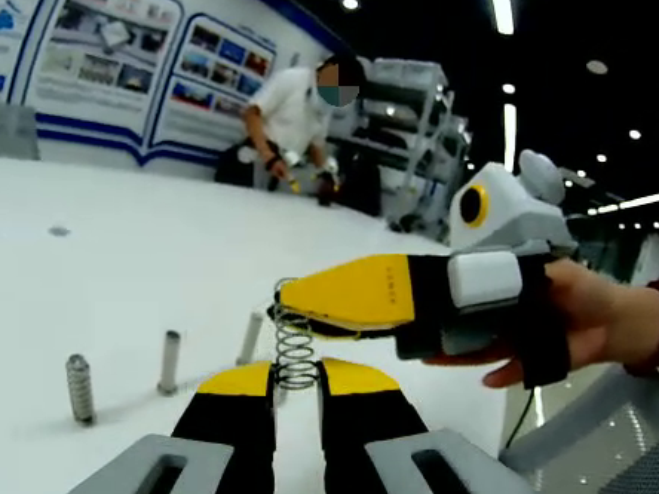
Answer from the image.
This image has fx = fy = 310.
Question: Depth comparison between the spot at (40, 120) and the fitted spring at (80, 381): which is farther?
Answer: the spot at (40, 120)

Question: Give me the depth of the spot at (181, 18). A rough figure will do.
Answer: 164 cm

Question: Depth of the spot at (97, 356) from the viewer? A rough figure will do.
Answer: 20 cm

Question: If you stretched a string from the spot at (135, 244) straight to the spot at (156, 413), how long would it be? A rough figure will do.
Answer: 33 cm

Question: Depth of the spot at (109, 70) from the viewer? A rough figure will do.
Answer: 143 cm

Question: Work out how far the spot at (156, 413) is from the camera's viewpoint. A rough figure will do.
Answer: 18 cm

